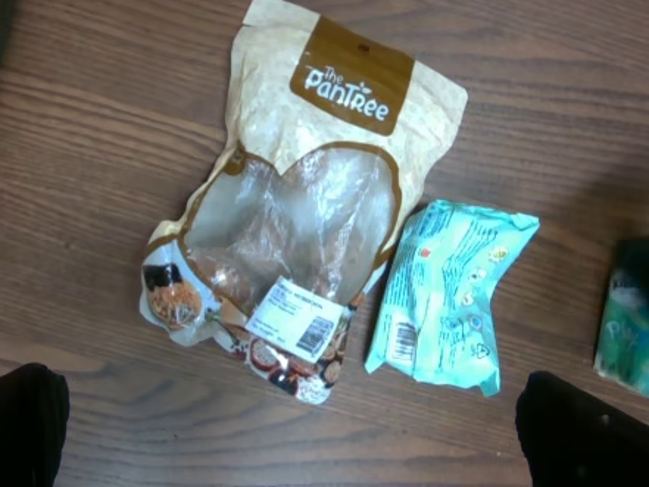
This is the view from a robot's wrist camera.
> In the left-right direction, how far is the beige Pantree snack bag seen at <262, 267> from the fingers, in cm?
Left by 1.4 centimeters
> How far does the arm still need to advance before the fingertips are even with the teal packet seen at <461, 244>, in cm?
18.1 centimeters
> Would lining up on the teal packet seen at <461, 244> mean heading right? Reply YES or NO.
YES
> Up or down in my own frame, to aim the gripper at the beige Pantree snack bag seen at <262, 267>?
Down
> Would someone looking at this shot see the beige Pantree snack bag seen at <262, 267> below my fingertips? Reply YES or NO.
NO
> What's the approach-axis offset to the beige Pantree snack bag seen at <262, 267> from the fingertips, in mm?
166 millimeters
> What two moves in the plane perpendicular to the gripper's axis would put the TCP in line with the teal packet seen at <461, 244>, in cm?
Right by 10.4 centimeters and down by 6.6 centimeters
